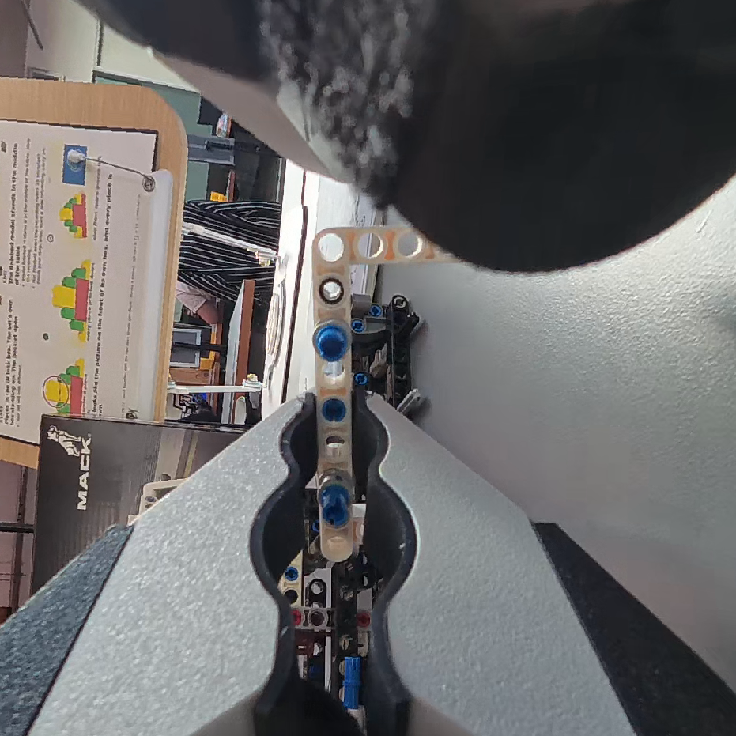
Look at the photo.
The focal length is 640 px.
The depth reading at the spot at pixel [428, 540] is 9.1cm.
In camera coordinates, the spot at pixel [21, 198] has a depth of 58.7cm.
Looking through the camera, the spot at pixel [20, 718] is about 6.1cm away.
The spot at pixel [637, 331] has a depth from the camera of 12.9cm.
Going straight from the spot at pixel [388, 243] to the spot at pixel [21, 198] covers 56.6cm.
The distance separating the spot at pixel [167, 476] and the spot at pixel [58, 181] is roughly 28.5cm.
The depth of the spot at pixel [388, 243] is 13.2cm.
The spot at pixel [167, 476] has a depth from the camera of 47.3cm.
